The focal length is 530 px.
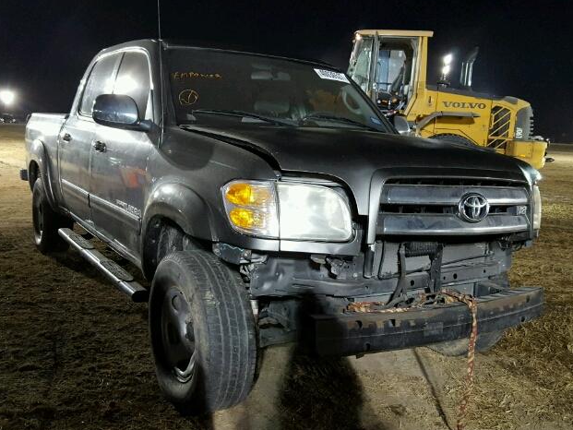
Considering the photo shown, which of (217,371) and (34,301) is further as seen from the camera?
(34,301)

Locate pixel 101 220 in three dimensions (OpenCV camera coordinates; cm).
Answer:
(-130, 4, 372)

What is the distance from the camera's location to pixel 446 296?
2570 mm

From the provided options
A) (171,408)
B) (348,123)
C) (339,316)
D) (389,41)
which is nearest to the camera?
(339,316)

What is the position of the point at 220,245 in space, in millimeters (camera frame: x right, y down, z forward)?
(-292, 138, 2361)

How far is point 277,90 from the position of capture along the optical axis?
3.60 meters

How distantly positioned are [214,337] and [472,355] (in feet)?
3.98

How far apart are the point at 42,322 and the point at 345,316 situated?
2349 millimetres

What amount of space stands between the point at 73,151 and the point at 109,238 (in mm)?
945

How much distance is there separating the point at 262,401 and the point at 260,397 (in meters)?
0.05

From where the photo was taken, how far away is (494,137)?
11.1 metres

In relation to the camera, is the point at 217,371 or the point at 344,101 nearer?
the point at 217,371

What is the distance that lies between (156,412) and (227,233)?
998 millimetres

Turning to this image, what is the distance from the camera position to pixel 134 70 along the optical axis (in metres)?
3.60

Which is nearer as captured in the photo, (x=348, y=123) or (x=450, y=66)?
(x=348, y=123)

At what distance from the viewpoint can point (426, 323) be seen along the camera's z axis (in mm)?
2319

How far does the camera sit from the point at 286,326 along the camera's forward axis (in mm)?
2457

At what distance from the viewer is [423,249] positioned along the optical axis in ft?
8.35

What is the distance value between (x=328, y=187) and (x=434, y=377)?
59.4 inches

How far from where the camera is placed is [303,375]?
303cm

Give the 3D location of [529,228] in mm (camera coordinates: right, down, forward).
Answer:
(1285, 71, 2797)

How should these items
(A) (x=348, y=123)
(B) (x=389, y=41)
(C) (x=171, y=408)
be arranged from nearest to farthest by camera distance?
(C) (x=171, y=408) < (A) (x=348, y=123) < (B) (x=389, y=41)

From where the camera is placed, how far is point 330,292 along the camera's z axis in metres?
2.38
